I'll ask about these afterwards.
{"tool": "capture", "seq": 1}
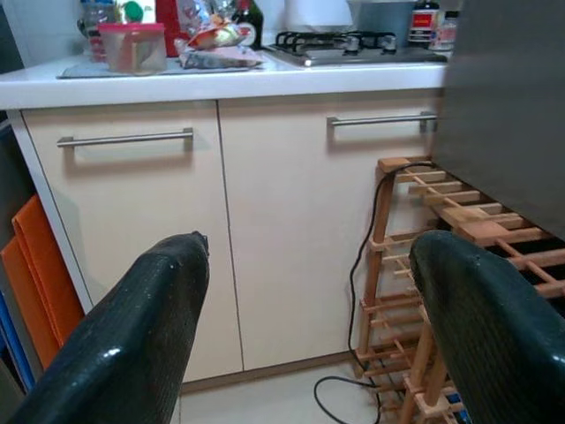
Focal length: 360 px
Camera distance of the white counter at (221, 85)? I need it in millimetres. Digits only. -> 559
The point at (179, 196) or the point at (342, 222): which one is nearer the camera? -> point at (179, 196)
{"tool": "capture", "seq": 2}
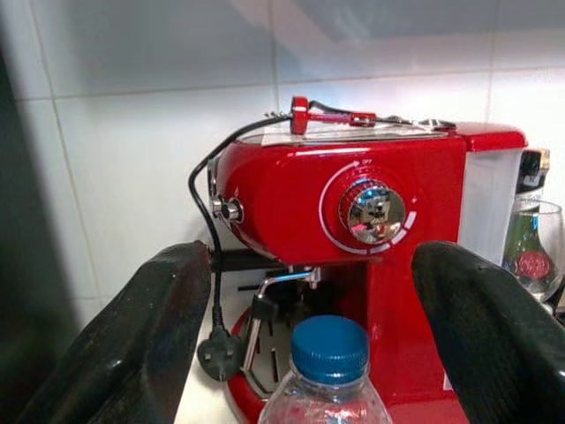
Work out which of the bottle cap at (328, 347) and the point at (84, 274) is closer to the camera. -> bottle cap at (328, 347)
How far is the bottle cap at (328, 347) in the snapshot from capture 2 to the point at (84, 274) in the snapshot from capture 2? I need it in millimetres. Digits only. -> 488
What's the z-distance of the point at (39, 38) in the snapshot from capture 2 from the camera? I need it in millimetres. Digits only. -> 420
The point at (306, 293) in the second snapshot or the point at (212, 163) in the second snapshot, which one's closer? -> point at (212, 163) in the second snapshot
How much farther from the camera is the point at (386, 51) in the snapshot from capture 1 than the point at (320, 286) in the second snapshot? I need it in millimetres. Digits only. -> 274
